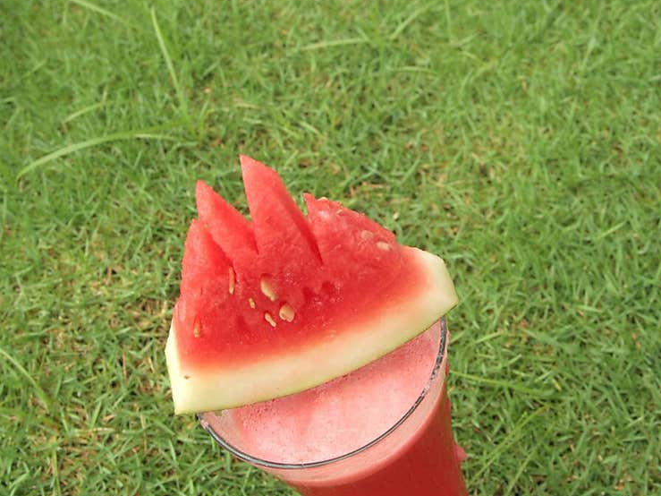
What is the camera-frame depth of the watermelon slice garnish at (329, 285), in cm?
30.9
